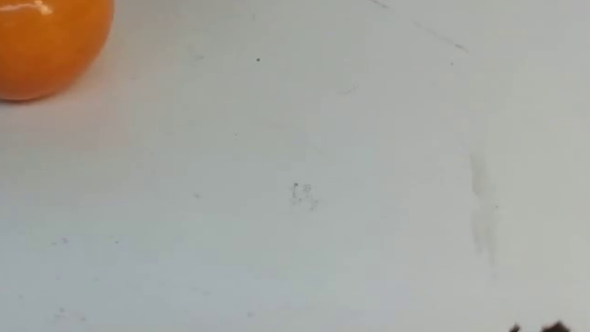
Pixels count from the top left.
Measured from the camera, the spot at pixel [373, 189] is 12.7 inches away.
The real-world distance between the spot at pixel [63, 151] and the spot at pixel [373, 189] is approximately 4.9 inches.
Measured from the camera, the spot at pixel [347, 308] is 10.9 inches away.
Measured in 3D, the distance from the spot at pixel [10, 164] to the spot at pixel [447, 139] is 6.9 inches.
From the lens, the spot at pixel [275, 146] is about 13.4 inches away.
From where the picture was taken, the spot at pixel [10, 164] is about 12.8 inches away.
